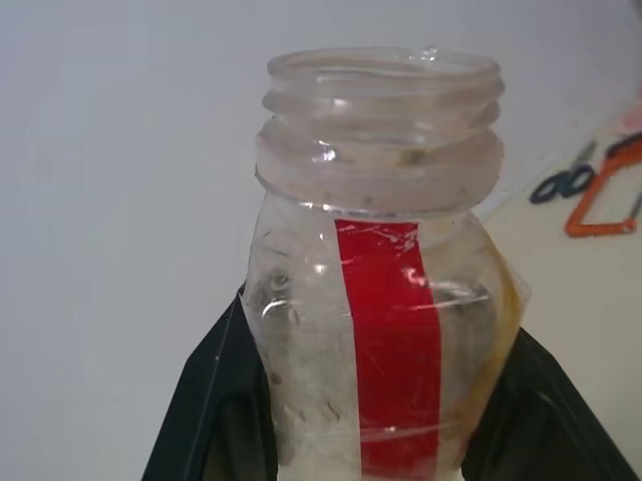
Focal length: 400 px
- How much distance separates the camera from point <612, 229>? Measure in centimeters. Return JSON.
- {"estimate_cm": 40.9}
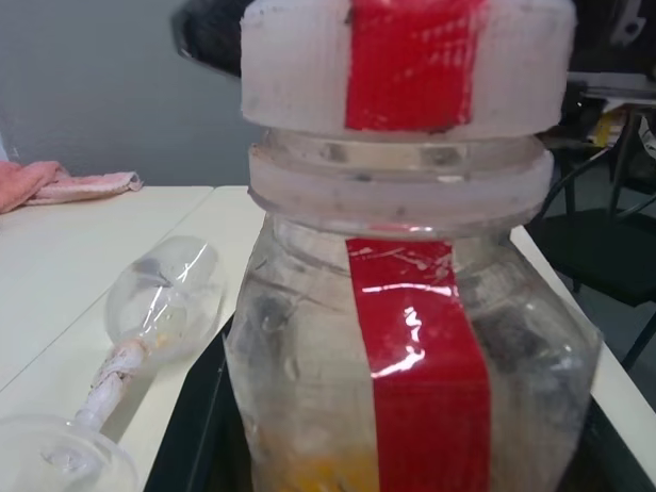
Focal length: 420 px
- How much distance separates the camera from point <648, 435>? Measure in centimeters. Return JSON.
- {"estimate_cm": 22.7}
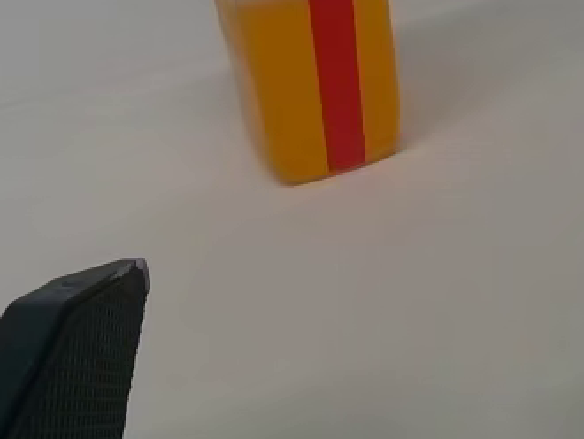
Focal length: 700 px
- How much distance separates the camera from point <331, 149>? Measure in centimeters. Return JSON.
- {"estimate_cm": 19.9}
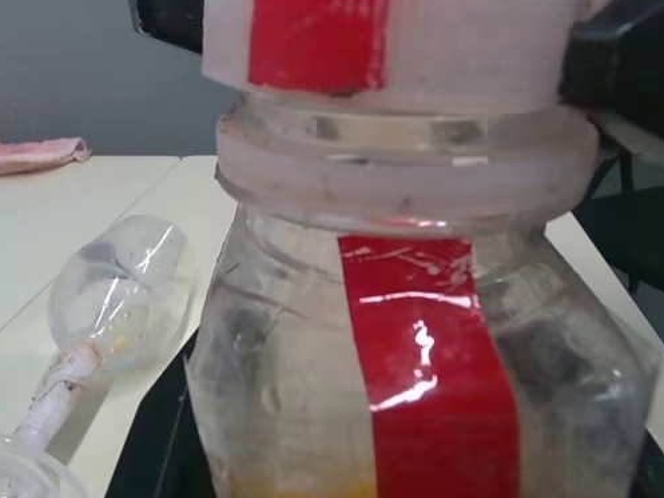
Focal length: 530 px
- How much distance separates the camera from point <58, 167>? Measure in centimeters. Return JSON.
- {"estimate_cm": 64.9}
